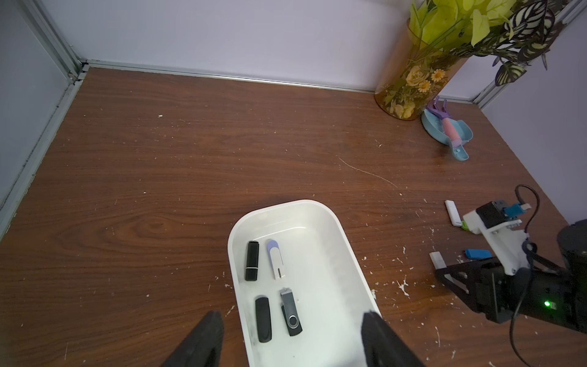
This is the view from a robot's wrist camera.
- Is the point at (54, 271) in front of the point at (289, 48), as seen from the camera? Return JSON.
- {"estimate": true}
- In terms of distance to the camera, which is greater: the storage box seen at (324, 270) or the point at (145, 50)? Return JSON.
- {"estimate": "point at (145, 50)"}
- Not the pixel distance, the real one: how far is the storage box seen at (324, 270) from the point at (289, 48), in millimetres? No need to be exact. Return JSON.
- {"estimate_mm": 493}
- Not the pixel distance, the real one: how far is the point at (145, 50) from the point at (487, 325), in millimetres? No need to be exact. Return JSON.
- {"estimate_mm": 850}
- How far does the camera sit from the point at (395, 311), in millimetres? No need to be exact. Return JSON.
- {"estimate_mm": 329}
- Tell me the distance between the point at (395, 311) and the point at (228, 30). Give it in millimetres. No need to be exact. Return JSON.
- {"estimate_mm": 620}
